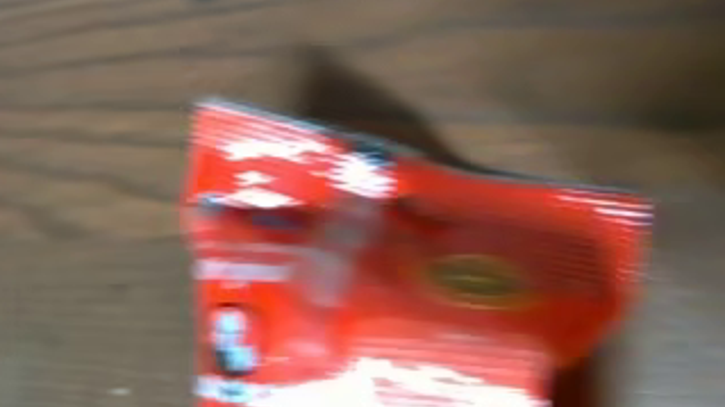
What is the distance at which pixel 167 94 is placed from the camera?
247mm

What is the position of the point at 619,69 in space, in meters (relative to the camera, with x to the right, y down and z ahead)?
(0.061, -0.032, 0.176)

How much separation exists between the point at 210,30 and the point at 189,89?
20 millimetres

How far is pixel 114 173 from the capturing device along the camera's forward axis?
10.10 inches

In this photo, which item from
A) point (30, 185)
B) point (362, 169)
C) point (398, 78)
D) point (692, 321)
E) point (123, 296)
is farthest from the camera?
point (30, 185)

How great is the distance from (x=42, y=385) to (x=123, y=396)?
0.041 meters

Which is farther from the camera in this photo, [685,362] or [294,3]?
[294,3]

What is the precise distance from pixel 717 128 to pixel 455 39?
2.74 inches

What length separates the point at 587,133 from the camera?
179 mm

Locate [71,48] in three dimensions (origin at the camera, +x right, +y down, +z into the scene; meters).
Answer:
(-0.104, -0.055, 0.271)

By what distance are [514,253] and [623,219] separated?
0.027 m

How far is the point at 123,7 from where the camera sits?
25.9 centimetres

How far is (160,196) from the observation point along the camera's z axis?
0.246 m

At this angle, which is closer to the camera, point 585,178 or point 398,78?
point 585,178

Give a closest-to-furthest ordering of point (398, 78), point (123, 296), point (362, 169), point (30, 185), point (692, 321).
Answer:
point (692, 321) < point (362, 169) < point (398, 78) < point (123, 296) < point (30, 185)

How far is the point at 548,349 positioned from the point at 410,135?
0.249 ft

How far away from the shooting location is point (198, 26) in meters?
0.243

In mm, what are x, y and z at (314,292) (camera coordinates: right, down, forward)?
(-11, 20, 165)

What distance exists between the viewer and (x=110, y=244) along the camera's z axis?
25.6cm

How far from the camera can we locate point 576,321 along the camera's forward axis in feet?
0.546

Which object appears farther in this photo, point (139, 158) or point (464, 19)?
point (139, 158)

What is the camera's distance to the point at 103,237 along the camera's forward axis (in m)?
0.258
